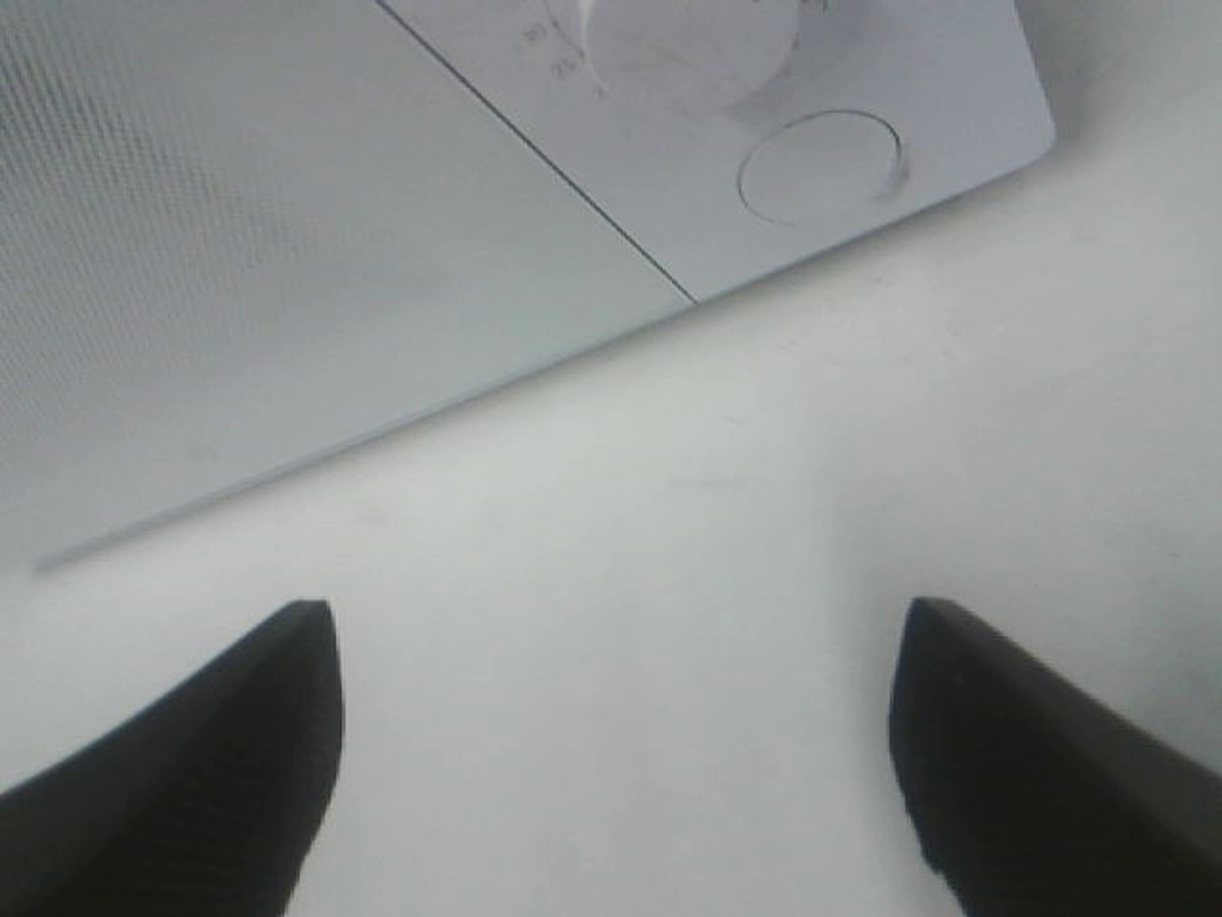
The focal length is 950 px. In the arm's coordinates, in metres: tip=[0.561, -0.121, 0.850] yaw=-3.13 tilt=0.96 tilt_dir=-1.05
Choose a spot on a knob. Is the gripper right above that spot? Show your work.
Knob: pixel (688, 50)
Going straight down, the gripper lands at: (898, 749)
Gap right in the image ≈ 0.012 m (measured in the arm's xy plane; from this camera angle, the point appears left of the landing spot)
Gap up in the image ≈ 0.101 m
Image right, in the arm's axes = (cos(yaw), sin(yaw)) = (cos(-3.13), sin(-3.13)) = (-1.000, -0.012)
Image up, in the arm's axes = (-sin(yaw), cos(yaw)) = (0.012, -1.000)
Move = gap right × image right + gap up × image up = 0.012 × (-1.000, -0.012) + 0.101 × (0.012, -1.000) = (-0.011, -0.101) m
Target = tip + move = (0.561, -0.121) + (-0.011, -0.101) = (0.550, -0.222) m
Length of the move = √((-0.011)² + (-0.101)²) = 0.102 m
Lined up (within 0.02 m)? 0.102 ≥ 0.02, so no
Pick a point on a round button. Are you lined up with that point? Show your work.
Round button: pixel (818, 169)
Going straight down, the gripper lands at: (898, 749)
Gap right in the image ≈ 0.012 m (measured in the arm's xy plane; from this camera angle, the point appears left of the landing spot)
Gap up in the image ≈ 0.116 m
Image right, in the arm's axes = (cos(yaw), sin(yaw)) = (cos(-3.13), sin(-3.13)) = (-1.000, -0.012)
Image up, in the arm's axes = (-sin(yaw), cos(yaw)) = (0.012, -1.000)
Move = gap right × image right + gap up × image up = 0.012 × (-1.000, -0.012) + 0.116 × (0.012, -1.000) = (-0.011, -0.116) m
Target = tip + move = (0.561, -0.121) + (-0.011, -0.116) = (0.550, -0.237) m
Length of the move = √((-0.011)² + (-0.116)²) = 0.117 m
Lined up (within 0.02 m)? 0.117 ≥ 0.02, so no
